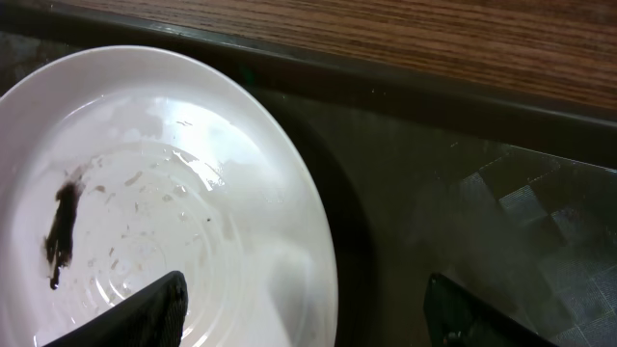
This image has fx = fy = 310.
fingertips to the plate @ (131, 125), forward component along the tool axis only? Answer: approx. 6.7 cm
Which direction, up or down in its own view, must the hand go to point right at the plate @ (131, 125)? Answer: up
Relative to where the hand is now, is the plate @ (131, 125) left or right? Answer: left
